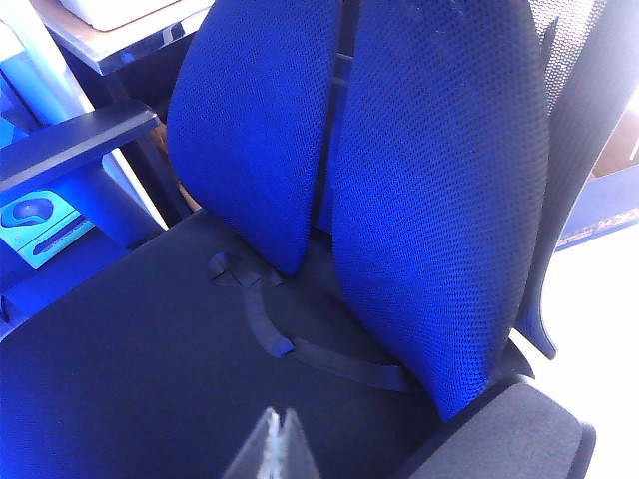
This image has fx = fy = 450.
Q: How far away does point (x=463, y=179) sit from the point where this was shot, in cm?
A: The depth is 28.4 centimetres.
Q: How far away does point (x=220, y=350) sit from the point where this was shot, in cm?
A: The depth is 51.8 centimetres.
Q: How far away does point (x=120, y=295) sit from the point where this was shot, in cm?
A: The depth is 58.6 centimetres.
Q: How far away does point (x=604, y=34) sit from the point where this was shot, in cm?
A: The depth is 27.6 centimetres.
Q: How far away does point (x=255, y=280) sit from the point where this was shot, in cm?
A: The depth is 57.4 centimetres.
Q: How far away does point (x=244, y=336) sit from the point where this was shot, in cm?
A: The depth is 52.6 centimetres.
